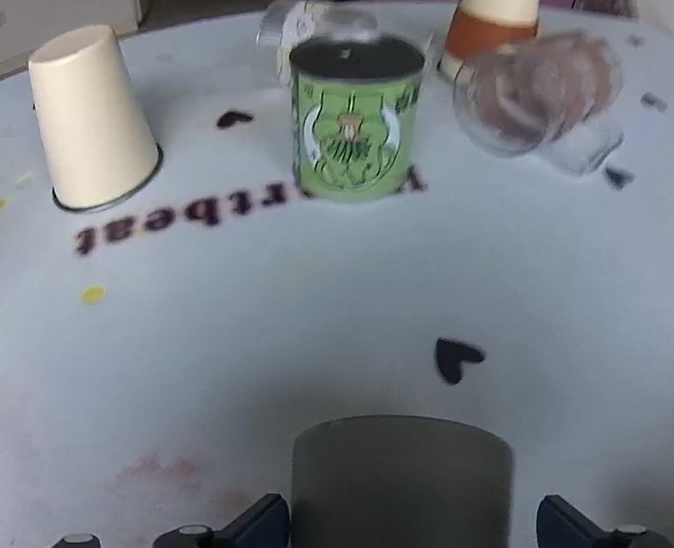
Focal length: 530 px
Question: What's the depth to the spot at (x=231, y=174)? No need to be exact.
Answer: approximately 33 cm

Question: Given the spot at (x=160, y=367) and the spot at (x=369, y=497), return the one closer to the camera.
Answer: the spot at (x=369, y=497)

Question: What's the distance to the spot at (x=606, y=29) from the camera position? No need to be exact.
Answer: approximately 56 cm

